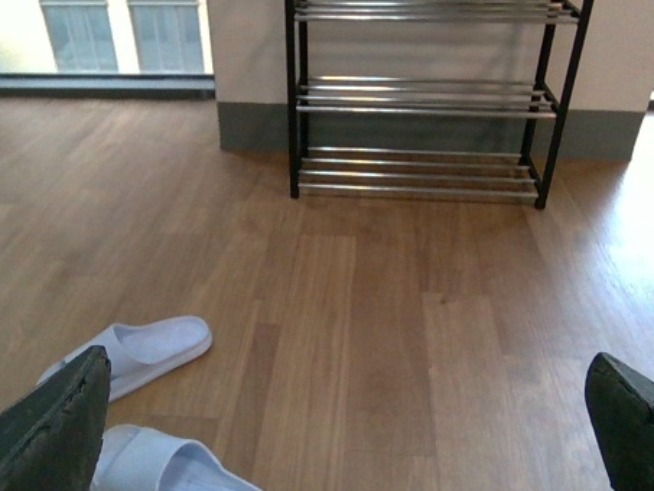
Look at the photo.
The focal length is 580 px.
front-most of pixel x=370, y=179, pixel x=88, y=259: pixel x=88, y=259
front-most of pixel x=621, y=472, pixel x=184, y=324: pixel x=621, y=472
front-most of pixel x=119, y=357, pixel x=519, y=44: pixel x=119, y=357
